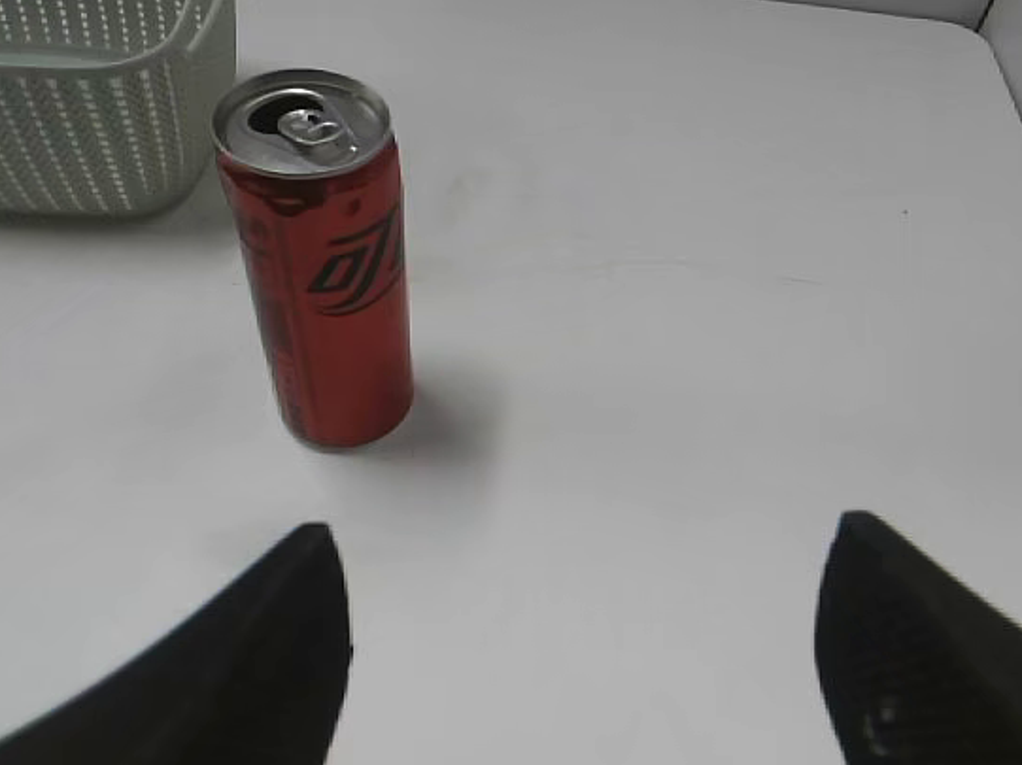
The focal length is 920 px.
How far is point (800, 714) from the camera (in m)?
0.323
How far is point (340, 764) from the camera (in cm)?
30.1
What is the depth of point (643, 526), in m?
0.366
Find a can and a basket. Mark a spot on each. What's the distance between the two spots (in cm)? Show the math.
Can: pixel (306, 148), depth ≈ 27.9 cm
Basket: pixel (110, 72), depth ≈ 36.7 cm
Gap in the image plane ≈ 11.7 cm
Depth gap = 36.7 - 27.9 = 8.8 cm
Straight-line distance = √(gap in the image plane² + depth gap²) = √(11.7² + 8.8²) = 14.6 cm
